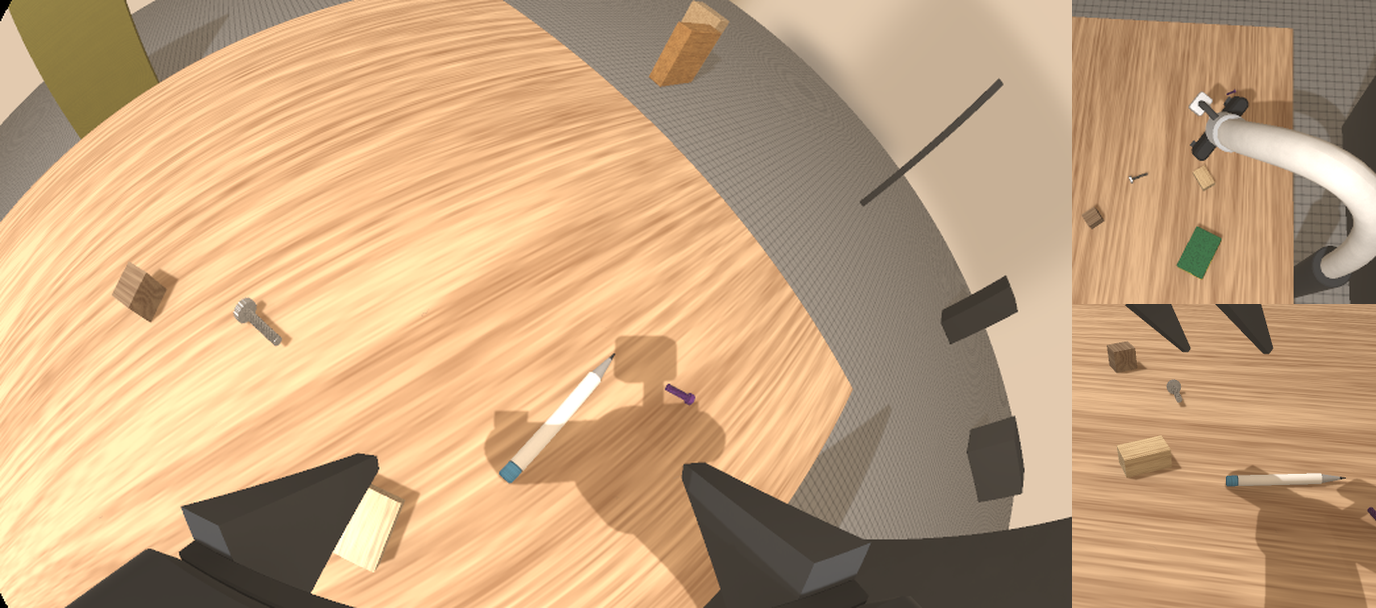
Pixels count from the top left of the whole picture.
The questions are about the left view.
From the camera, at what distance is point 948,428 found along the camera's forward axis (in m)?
1.275

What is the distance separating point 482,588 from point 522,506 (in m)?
0.064

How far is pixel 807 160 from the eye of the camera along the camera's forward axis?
5.750 feet

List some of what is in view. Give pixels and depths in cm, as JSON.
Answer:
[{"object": "block", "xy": [370, 528], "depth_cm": 18.3}, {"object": "pen", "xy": [554, 424], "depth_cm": 24.2}, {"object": "bolt", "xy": [680, 395], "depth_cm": 27.4}, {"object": "cube", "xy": [138, 292], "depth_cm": 18.4}]

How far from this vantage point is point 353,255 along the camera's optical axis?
0.882 feet

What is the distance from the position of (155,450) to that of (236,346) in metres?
0.116

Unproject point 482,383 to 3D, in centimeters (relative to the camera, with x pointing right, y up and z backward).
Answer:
(-3.6, -5.4, -25.4)

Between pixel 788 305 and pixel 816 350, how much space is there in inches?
2.32

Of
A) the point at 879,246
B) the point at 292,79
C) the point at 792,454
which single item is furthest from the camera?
the point at 879,246

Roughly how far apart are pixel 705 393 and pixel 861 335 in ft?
5.480

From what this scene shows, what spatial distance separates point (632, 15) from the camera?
1.983 m

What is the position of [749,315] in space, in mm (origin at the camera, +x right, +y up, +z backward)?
(206, -10, -329)

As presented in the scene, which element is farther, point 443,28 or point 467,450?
point 443,28

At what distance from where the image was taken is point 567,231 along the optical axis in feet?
1.043

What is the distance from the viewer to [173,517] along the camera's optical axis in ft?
0.516

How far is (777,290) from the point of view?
35.2 centimetres

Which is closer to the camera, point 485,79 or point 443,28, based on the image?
point 485,79

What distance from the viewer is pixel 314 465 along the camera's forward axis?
207mm
